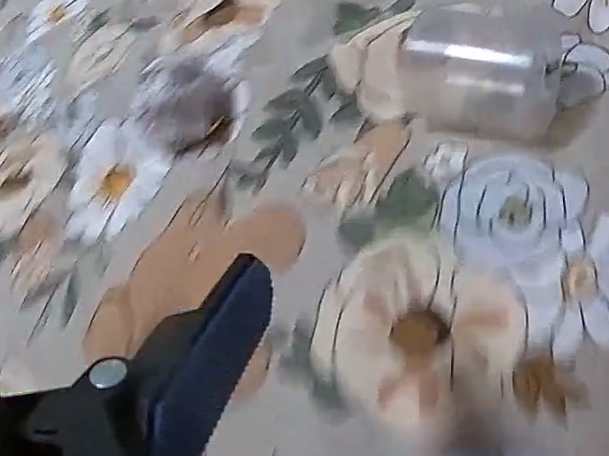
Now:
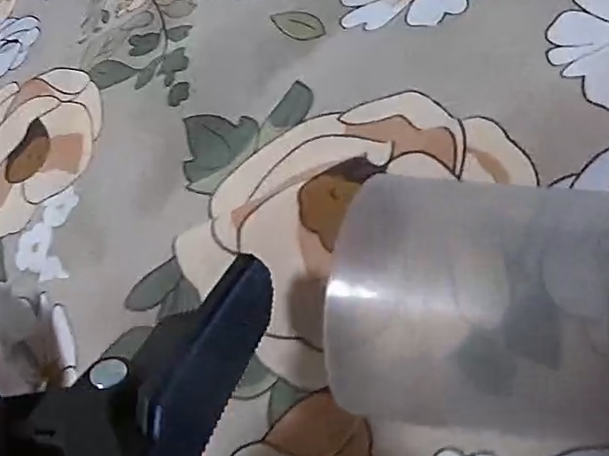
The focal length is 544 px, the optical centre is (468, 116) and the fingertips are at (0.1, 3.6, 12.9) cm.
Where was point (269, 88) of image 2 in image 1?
out of view
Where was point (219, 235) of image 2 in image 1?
[352, 54]
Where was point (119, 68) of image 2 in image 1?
out of view
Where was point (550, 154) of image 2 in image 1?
[526, 33]
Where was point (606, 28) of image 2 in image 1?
out of view
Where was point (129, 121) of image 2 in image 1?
[300, 1]
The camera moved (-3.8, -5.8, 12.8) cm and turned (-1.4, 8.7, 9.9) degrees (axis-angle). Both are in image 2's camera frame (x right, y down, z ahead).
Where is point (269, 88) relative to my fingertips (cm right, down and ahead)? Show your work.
Match in image 1: out of view, so can't triangulate
Depth ≈ 17.0 cm
Right of the camera ≈ -6.5 cm
Down from the camera ≈ -0.9 cm
From the fingertips = (right, down, depth) - fingertips = (-6.5, -0.9, 17.0) - (0.1, 3.6, 12.9) = (-6.6, -4.5, 4.1) cm
Between the fingers? no
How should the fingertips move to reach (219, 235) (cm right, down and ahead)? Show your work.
Match in image 1: (352, 54)
Lens distortion: too large to triangulate
Depth ≈ 13.5 cm
Right of the camera ≈ -6.8 cm
Down from the camera ≈ 3.3 cm
From the fingertips = (right, down, depth) - fingertips = (-6.8, 3.3, 13.5) - (0.1, 3.6, 12.9) = (-6.9, -0.3, 0.6) cm
Between the fingers? no
